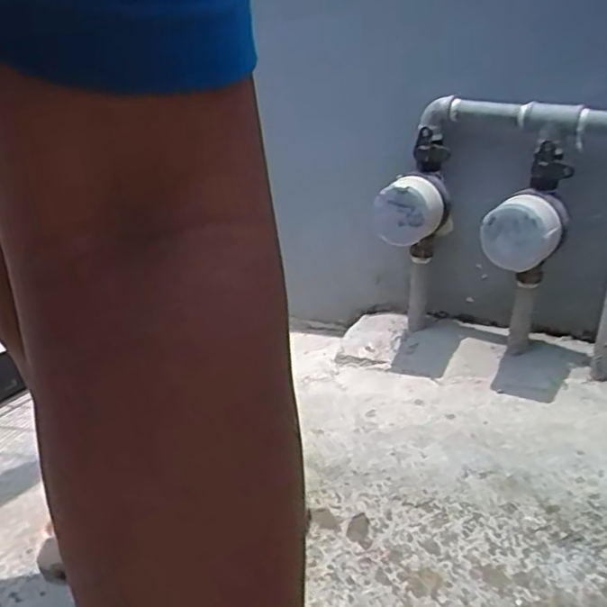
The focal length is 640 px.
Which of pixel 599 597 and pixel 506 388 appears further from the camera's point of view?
pixel 506 388

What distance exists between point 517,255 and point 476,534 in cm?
34.3

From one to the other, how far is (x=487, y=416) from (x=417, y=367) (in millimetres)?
171

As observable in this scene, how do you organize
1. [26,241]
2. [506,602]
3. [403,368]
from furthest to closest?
[403,368]
[506,602]
[26,241]

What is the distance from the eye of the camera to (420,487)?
2.392 feet

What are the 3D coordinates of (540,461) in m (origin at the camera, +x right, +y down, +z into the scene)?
(0.271, 0.180, 0.735)

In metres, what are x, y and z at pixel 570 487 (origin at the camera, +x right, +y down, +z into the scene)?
(0.289, 0.199, 0.696)

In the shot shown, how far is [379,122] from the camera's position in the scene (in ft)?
3.557

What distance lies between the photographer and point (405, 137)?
97.8 cm

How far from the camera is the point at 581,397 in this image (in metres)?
0.837

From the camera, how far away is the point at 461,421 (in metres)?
0.829

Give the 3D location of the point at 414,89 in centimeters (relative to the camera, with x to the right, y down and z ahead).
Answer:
(17.9, -34.4, 103.6)

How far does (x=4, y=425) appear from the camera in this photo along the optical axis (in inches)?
38.72

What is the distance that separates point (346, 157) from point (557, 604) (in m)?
0.797

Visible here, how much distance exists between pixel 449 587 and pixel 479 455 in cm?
17.8

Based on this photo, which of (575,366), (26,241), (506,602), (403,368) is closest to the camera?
(26,241)

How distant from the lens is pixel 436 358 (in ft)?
3.212

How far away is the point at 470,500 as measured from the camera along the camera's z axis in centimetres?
70.7

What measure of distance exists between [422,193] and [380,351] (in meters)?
0.266

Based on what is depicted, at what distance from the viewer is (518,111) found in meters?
0.913

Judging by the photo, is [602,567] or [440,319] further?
[440,319]

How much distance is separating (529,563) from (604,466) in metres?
0.158

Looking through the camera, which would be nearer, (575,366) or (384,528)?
(384,528)
